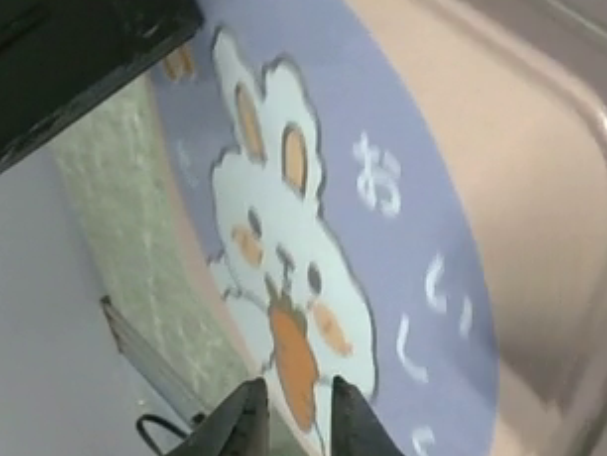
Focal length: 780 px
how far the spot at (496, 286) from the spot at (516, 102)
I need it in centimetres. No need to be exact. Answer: 4 centimeters
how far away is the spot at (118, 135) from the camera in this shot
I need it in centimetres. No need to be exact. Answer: 52 centimeters
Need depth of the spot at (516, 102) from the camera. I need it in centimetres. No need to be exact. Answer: 12 centimeters
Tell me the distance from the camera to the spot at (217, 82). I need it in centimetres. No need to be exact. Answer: 21 centimeters
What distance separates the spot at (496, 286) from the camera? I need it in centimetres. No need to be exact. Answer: 14 centimeters
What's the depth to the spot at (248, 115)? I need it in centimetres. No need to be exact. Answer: 20 centimeters
